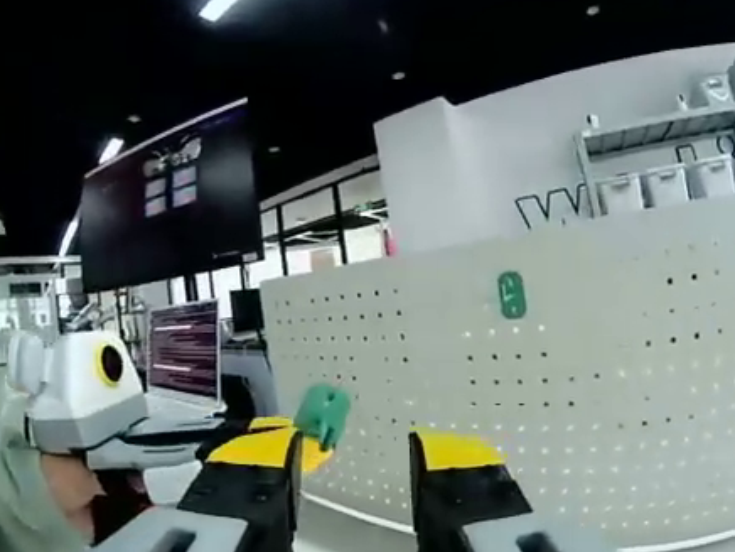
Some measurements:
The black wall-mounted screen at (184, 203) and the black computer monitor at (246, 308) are 228.2 cm apart.
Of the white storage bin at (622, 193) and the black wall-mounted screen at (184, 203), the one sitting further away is the white storage bin.
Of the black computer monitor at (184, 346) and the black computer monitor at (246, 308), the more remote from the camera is the black computer monitor at (246, 308).
